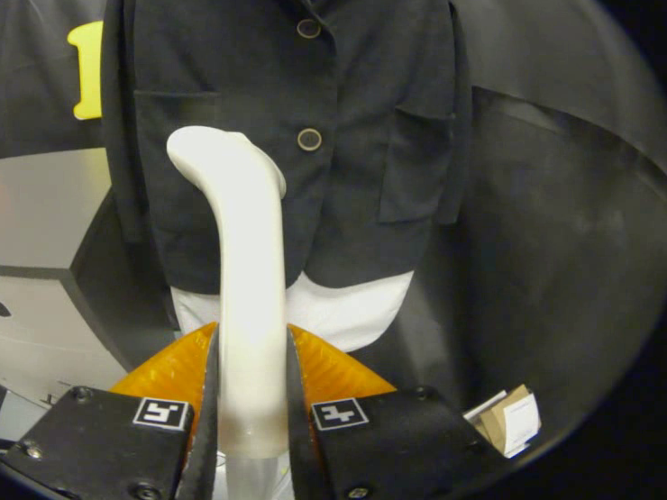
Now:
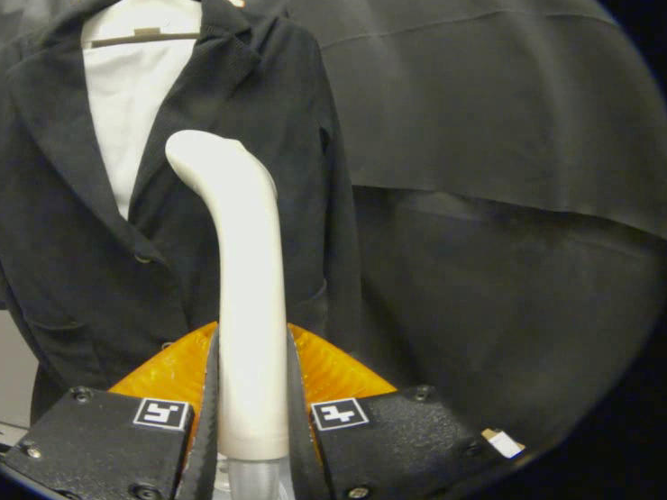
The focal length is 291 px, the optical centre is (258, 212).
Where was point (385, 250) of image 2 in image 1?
[473, 154]
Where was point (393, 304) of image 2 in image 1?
[472, 212]
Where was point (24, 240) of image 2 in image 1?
[179, 10]
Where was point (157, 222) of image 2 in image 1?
[328, 16]
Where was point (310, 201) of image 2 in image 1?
[446, 46]
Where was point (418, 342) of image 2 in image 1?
[489, 259]
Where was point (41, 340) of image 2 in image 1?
[145, 128]
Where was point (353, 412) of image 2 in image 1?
on the gripper
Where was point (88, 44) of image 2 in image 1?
out of view
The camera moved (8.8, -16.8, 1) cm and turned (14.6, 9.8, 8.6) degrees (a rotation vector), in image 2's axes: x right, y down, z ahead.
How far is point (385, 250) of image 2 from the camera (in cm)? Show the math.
Match in image 1: (473, 154)
Lens distortion: too large to triangulate
Estimated depth ~ 60.0 cm
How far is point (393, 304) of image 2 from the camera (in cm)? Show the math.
Match in image 1: (472, 212)
Lens distortion: too large to triangulate
Estimated depth ~ 59.9 cm
